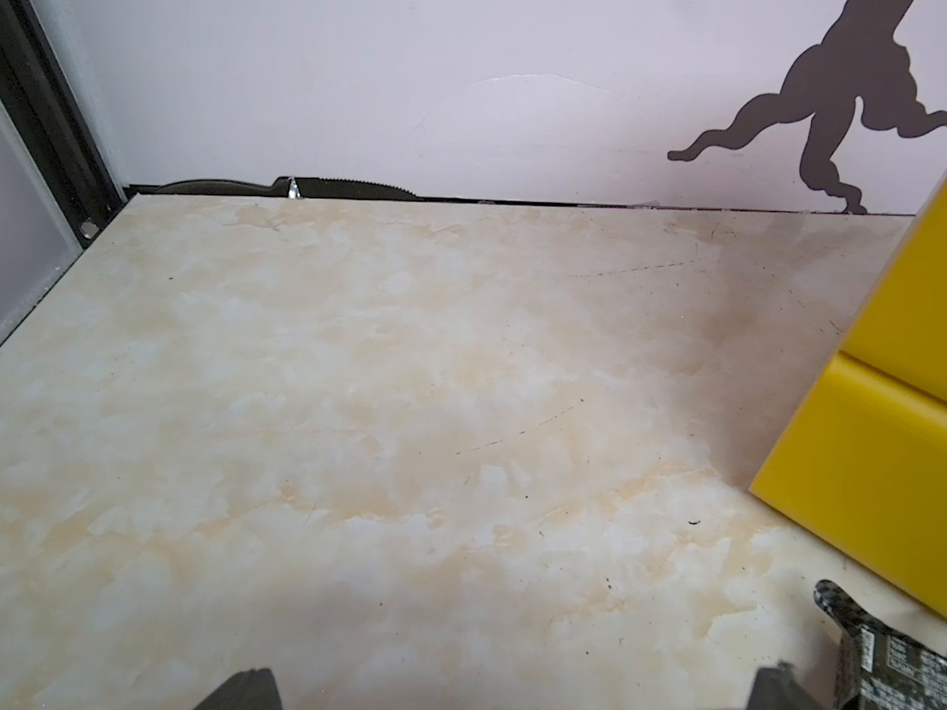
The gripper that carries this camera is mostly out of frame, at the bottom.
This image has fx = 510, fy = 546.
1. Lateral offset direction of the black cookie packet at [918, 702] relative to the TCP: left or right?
Relative to my fingers, the black cookie packet at [918, 702] is on my right.
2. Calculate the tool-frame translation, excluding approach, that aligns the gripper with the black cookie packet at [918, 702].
The in-plane displacement from the gripper axis to the black cookie packet at [918, 702] amounts to 13.0 centimeters to the right and 6.0 centimeters down.
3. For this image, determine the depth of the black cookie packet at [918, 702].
The camera's distance to the black cookie packet at [918, 702] comes out to 15.9 centimeters.
